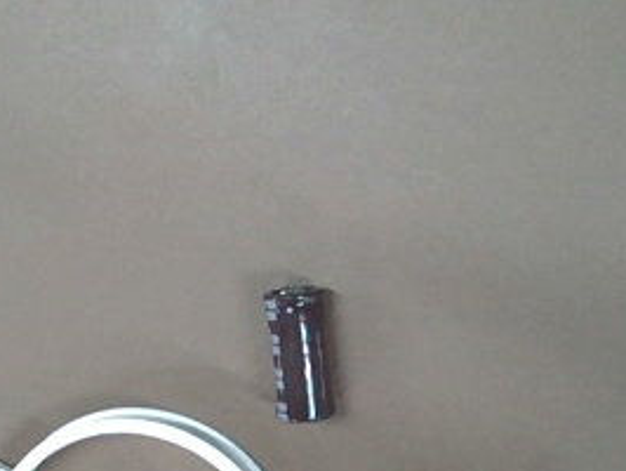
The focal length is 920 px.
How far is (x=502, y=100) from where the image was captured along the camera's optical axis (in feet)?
1.414

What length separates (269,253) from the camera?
451 mm

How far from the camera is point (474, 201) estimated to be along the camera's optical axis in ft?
1.430

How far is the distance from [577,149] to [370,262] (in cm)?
10.5

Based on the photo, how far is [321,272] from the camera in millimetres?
448

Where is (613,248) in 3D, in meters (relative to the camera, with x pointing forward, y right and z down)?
(0.430, 0.134, 0.007)

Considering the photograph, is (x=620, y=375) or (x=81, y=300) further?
(x=81, y=300)

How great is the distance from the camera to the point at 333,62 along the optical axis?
0.439 m

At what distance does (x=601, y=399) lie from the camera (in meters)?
0.435

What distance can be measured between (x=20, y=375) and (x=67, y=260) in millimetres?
70

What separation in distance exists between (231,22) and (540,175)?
0.161m

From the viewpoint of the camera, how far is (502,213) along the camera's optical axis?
0.435m

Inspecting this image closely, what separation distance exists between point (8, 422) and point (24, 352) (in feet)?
0.137

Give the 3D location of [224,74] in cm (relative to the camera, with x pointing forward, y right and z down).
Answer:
(44.6, -4.4, -7.7)

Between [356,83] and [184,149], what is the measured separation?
0.089 metres

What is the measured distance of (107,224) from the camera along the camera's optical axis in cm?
46.0

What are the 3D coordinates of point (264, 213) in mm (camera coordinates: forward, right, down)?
(449, -25, -11)

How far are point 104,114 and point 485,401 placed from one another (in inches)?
9.20

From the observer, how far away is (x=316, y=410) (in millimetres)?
427
